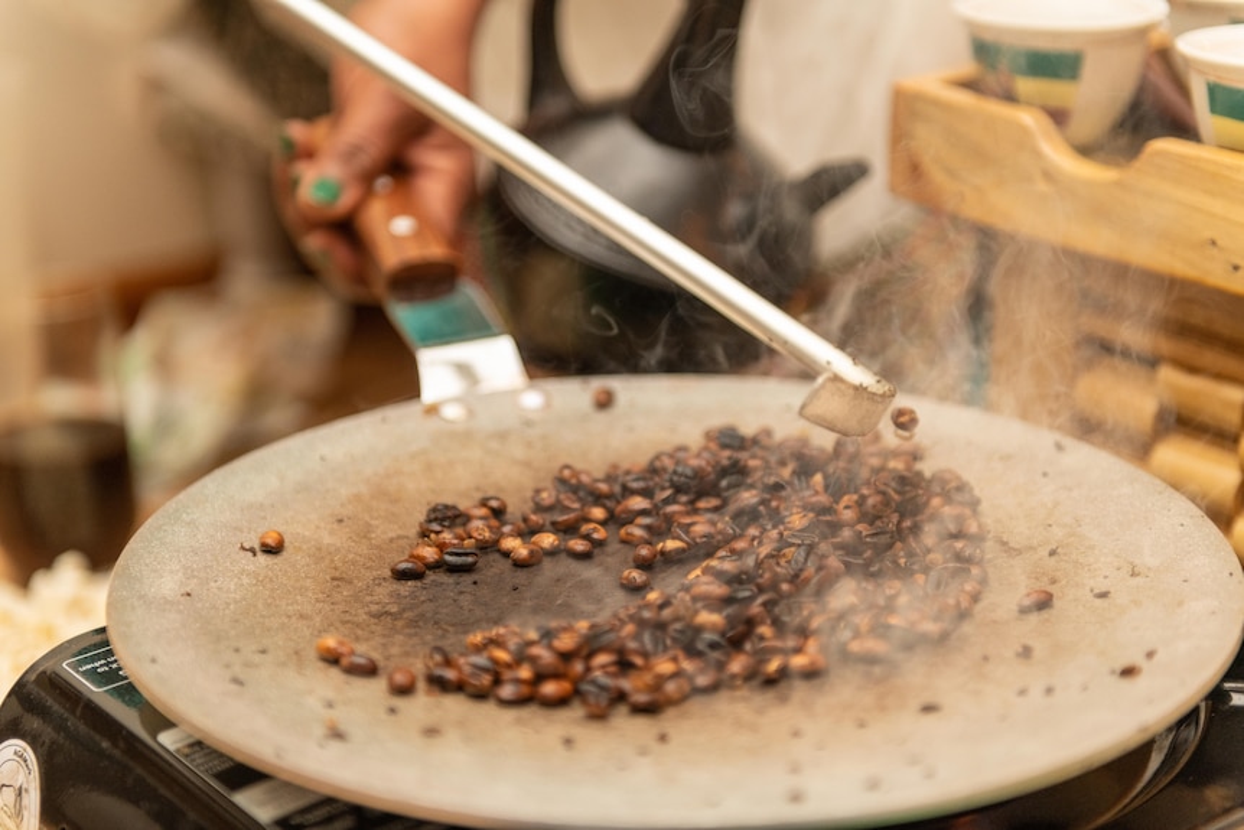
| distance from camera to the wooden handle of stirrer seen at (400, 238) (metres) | 0.821 |
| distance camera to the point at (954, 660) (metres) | 0.624 |
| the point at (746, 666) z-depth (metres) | 0.622 |
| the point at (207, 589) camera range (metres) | 0.660 |
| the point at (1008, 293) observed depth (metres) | 0.811 |
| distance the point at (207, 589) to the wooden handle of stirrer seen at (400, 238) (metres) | 0.206 |
